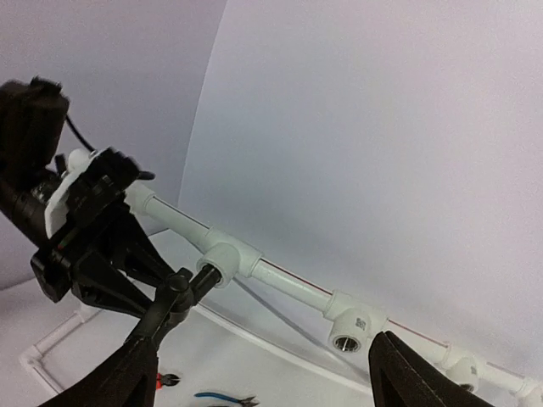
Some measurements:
Prompt: Dragging both straight at the camera, does the faucet at (x=179, y=292) reach it before the tee at (x=227, y=257)?
Response: yes

Prompt: Scanning sideways across the image, starting from which edge, right or left, would the faucet at (x=179, y=292) turn up sooner?
Response: left

Prompt: Turn this photo upside down. Is the faucet at (x=179, y=292) then to the left or right of the gripper?
Response: right

